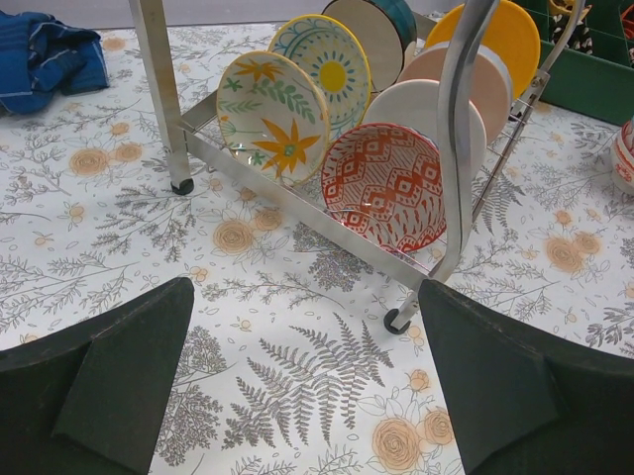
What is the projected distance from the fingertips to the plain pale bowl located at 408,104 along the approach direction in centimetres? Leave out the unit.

22.9

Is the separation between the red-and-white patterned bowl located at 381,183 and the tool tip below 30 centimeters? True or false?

True

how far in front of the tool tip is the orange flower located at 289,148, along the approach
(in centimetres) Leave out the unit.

24.1

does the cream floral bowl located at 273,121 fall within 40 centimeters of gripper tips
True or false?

True

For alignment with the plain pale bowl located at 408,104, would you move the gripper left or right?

right

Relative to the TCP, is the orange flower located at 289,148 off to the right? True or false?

False

